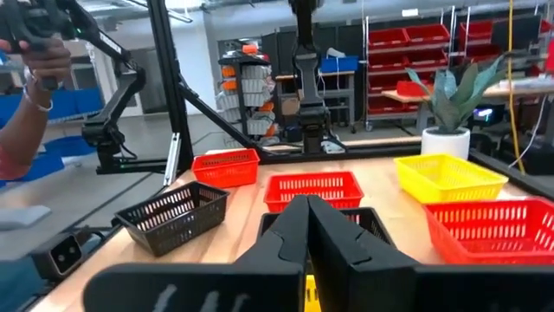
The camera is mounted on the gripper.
Prompt: Identify whichever of the surface at <65, 263> and the surface at <363, 97> lies farther from the camera.
Response: That would be the surface at <363, 97>.

Prompt: Identify whichever of the surface at <483, 224> and the surface at <361, 237> lies farther from the camera.
Response: That would be the surface at <483, 224>.

Prompt: Identify whichever of the surface at <488, 14> and the surface at <319, 152> lies farther from the camera.
Response: That would be the surface at <488, 14>.

Prompt: Based on this photo, what's the distance between the surface at <361, 237> and the surface at <483, 224>?
Response: roughly 39.1 cm

